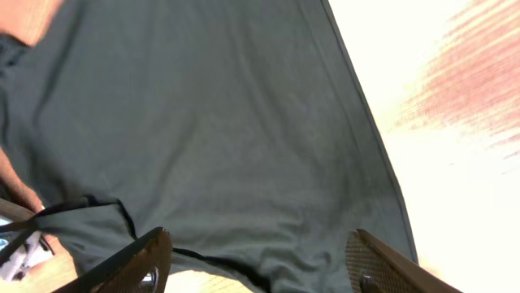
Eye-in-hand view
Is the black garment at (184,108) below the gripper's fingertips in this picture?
Nope.

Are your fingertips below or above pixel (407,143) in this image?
Below.

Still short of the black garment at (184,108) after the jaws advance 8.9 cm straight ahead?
Yep.

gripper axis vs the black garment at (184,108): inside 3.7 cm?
Nope.

